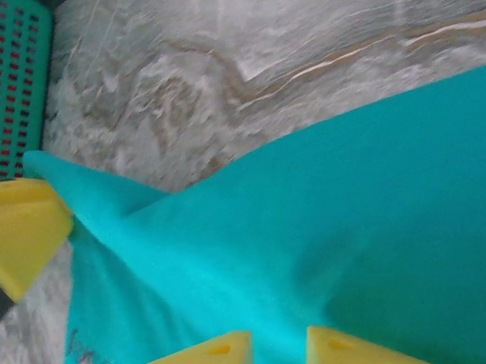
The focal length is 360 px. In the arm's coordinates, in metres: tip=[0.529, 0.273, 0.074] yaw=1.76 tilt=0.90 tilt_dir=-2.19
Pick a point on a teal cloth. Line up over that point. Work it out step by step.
Teal cloth: pixel (367, 190)
Spot straight below the gripper: (348, 327)
Gap right in the picture ≈ 0.008 m
Gap up in the picture ≈ 0.044 m
Picture right, in the arm's axes = (cos(yaw), sin(yaw)) = (cos(1.76), sin(1.76)) = (-0.188, 0.982)
Picture up, in the arm's axes = (-sin(yaw), cos(yaw)) = (-0.982, -0.188)
Move = gap right × picture right + gap up × picture up = 0.008 × (-0.188, 0.982) + 0.044 × (-0.982, -0.188) = (-0.045, 0.000) m
New position = tip + move = (0.529, 0.273) + (-0.045, 0.000) = (0.484, 0.273) m
Distance to move = √((-0.045)² + 0.000²) = 0.045 m
Lined up to begin with (within 0.02 m)? 0.045 ≥ 0.02, so no
